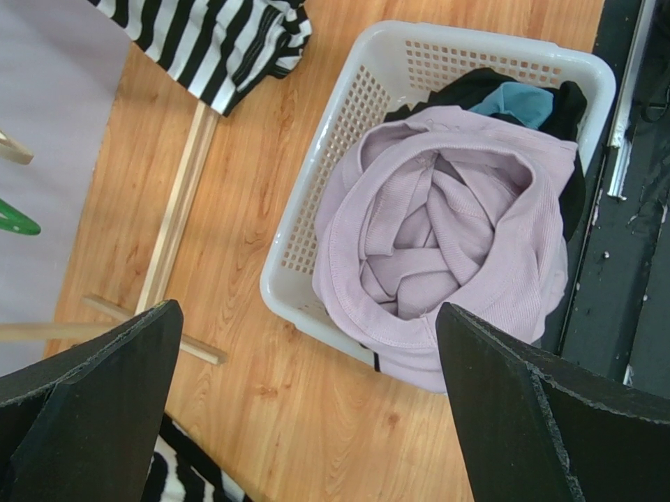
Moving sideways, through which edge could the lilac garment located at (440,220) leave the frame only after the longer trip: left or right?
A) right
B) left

B) left

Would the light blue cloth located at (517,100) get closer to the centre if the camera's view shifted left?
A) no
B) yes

A) no

